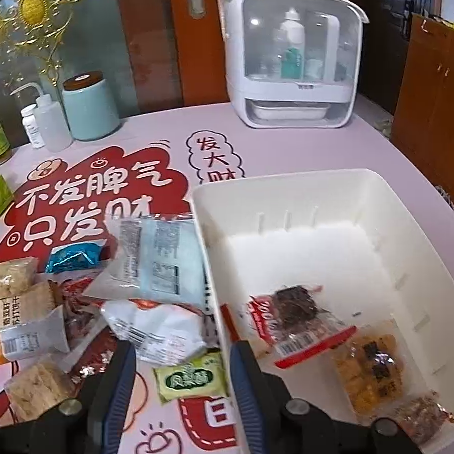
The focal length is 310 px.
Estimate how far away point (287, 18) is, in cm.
40.3
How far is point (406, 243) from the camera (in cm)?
28.4
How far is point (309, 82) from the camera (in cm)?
45.9
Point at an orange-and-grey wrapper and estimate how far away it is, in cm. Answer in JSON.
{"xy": [16, 342], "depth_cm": 30.1}
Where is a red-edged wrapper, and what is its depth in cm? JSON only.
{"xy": [297, 320], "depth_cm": 27.7}
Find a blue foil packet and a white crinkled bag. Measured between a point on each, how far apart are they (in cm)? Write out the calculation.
Blue foil packet: at (76, 257), depth ≈ 37.4 cm
White crinkled bag: at (154, 330), depth ≈ 24.9 cm
Gap in the image plane ≈ 12.9 cm
Depth gap = 37.4 - 24.9 = 12.5 cm
Total distance = sqrt(gap in the image plane^2 + depth gap^2) = sqrt(12.9^2 + 12.5^2) = 18.0 cm
